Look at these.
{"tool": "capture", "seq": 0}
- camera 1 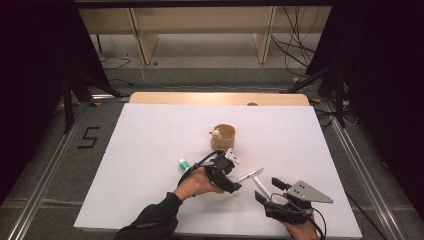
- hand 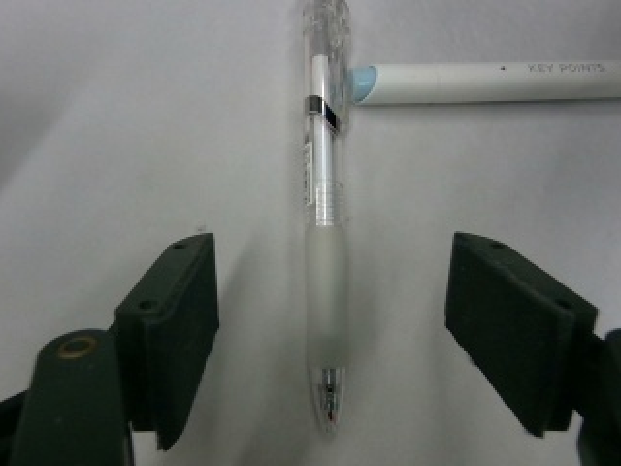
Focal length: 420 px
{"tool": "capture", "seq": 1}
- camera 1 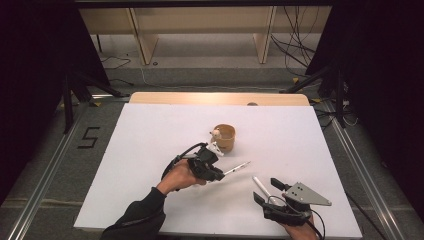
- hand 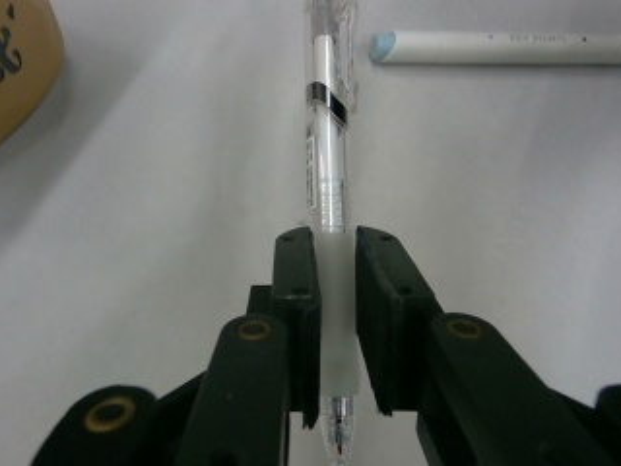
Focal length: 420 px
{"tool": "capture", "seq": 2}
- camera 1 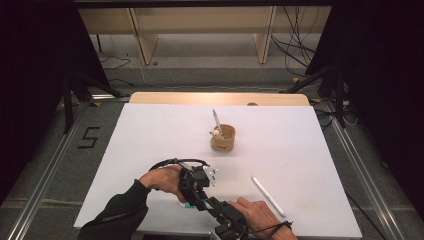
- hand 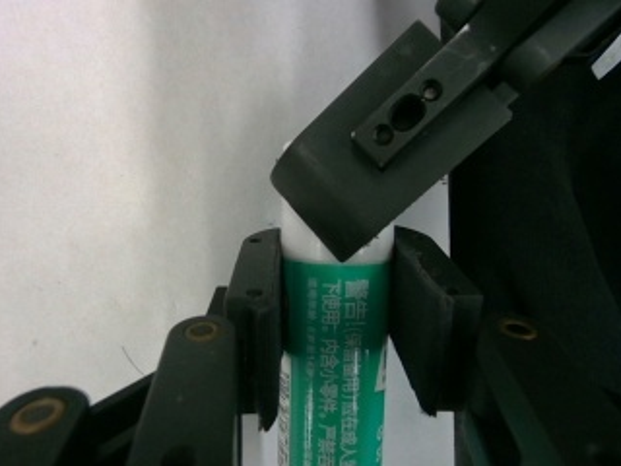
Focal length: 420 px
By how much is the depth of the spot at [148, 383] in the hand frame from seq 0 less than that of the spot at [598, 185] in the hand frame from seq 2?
13.7 cm

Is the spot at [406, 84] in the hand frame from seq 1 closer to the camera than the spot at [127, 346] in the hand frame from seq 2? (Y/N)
N

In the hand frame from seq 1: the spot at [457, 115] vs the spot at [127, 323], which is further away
the spot at [457, 115]

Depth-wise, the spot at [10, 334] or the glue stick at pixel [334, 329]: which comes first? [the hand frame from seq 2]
the glue stick at pixel [334, 329]

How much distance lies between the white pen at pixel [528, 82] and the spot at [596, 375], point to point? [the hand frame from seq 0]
11.2 cm

